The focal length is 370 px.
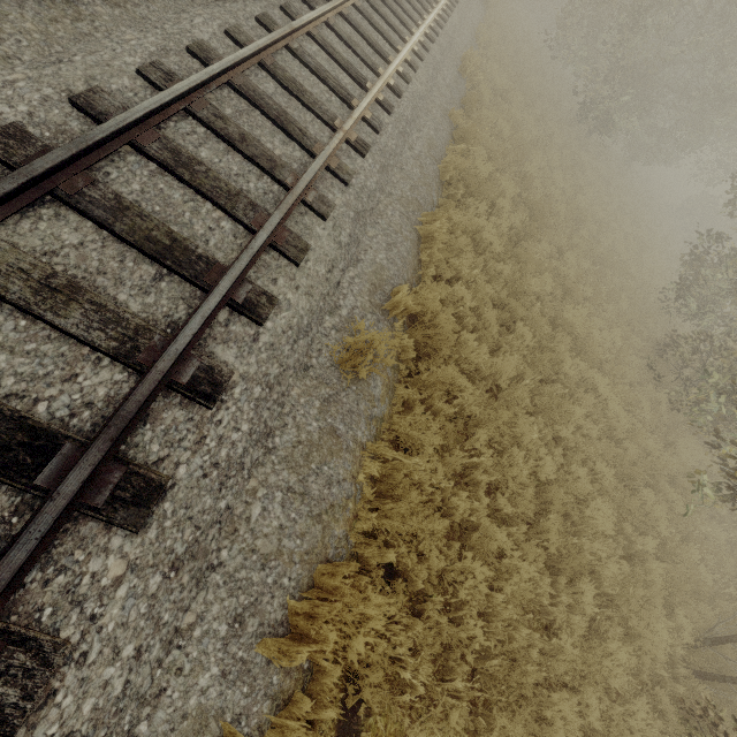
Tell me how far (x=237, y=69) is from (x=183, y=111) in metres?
1.33

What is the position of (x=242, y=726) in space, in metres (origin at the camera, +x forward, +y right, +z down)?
(2.51, -0.86, 2.44)

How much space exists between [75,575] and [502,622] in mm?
4332

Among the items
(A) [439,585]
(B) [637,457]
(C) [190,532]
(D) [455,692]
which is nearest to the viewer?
(C) [190,532]

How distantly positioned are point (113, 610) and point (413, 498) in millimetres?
2752

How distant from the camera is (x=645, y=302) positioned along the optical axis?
572 inches

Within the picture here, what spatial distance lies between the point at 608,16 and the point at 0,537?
28.5m

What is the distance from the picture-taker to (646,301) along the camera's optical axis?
14.8 meters

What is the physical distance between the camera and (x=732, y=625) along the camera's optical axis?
6449mm

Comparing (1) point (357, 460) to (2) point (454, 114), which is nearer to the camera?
(1) point (357, 460)

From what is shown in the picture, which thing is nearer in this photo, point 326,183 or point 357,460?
point 357,460

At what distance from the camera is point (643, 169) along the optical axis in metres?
32.4

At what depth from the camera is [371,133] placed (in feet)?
21.4

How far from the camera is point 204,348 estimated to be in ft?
10.6

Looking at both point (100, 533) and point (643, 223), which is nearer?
point (100, 533)

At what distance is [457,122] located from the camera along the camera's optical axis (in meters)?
9.76

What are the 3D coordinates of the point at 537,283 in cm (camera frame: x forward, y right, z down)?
(854, 391, -196)

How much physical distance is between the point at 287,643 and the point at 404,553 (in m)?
1.47

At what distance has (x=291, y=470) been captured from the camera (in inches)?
134

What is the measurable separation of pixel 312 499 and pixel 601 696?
5.01 m

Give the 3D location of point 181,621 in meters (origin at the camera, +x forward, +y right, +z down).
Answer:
(2.53, -1.28, 1.73)

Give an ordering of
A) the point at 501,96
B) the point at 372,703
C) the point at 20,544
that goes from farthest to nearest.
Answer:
the point at 501,96 → the point at 372,703 → the point at 20,544

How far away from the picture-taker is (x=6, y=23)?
3.53m
